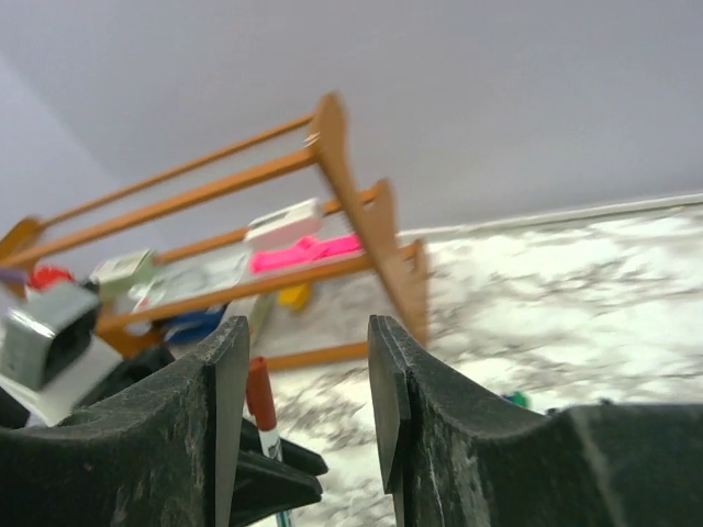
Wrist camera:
From the camera, how far is pixel (182, 326)? Answer: 0.79 metres
What's the range from the camera to pixel (437, 109)? Answer: 0.63 metres
How much distance lies between pixel (439, 432) and pixel (182, 326), point to point? Answer: 0.79 metres
If I drew a straight line from pixel (166, 426) to pixel (522, 361), how long would it be? Answer: 0.51 metres
camera to pixel (439, 432) distance pls Answer: 0.07 metres
